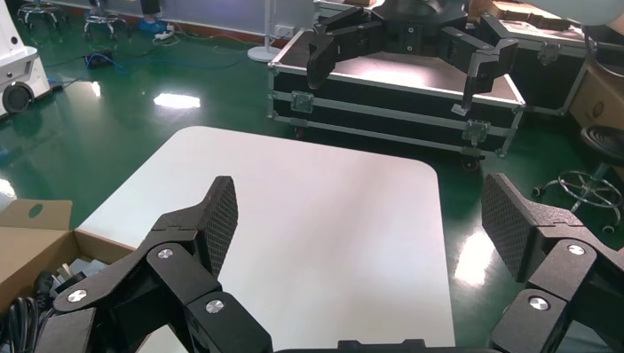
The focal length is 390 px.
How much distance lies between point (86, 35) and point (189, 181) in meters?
3.462

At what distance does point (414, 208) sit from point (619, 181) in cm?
197.5

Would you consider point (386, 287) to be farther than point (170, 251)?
Yes

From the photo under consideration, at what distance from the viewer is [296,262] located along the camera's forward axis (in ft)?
1.967

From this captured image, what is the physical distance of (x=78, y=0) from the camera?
3663 mm

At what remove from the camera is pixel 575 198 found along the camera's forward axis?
1.889 m

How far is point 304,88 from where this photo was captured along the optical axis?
6.424 feet

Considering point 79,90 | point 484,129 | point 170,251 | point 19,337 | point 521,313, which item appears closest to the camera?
point 521,313

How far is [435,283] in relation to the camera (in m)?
0.575

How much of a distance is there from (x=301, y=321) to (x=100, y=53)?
3.141m

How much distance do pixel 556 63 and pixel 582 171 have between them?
2.478ft

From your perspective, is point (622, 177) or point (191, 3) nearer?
point (622, 177)

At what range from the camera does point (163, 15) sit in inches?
141.60

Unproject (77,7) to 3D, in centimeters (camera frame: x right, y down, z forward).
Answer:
(-220.7, -159.8, 370.4)

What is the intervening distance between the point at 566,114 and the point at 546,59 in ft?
1.648

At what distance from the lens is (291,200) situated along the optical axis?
0.716 metres

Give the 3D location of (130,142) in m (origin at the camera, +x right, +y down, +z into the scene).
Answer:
(-1.003, -0.190, 2.182)

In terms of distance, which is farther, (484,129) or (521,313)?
(484,129)

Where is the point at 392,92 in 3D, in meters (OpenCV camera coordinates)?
(0.397, -0.412, 1.867)

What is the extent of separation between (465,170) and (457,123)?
37.3cm

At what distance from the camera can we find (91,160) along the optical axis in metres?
2.039

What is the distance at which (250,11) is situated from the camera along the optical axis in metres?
3.379

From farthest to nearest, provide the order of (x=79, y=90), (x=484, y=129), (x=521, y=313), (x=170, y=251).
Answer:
(x=79, y=90)
(x=484, y=129)
(x=170, y=251)
(x=521, y=313)
